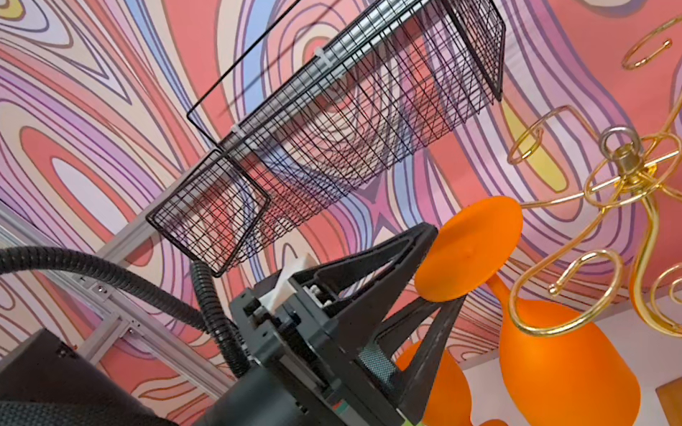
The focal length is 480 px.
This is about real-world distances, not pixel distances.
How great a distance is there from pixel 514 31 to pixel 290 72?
266 millimetres

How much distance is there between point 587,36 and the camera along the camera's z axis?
48.9cm

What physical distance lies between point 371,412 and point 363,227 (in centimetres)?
50.5

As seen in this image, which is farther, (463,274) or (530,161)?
(530,161)

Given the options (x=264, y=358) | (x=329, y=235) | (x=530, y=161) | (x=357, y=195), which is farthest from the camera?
(x=329, y=235)

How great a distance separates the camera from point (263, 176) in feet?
2.393

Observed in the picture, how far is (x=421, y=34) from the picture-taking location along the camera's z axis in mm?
553

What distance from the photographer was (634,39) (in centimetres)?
47.2

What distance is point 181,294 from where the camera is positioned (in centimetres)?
91.1

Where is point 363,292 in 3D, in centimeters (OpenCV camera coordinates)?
(1.1, 3.5, 22.5)

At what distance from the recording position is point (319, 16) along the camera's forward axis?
23.14 inches

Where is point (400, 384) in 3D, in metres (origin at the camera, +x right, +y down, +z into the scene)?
(0.030, 0.082, 0.235)

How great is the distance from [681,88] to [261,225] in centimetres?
57.1

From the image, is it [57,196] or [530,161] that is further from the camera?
[57,196]

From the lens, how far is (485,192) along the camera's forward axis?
61.9 cm

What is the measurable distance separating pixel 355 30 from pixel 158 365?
0.707 metres

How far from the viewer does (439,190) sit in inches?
25.30

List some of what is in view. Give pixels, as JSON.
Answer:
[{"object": "wine glass rack", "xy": [625, 159]}]
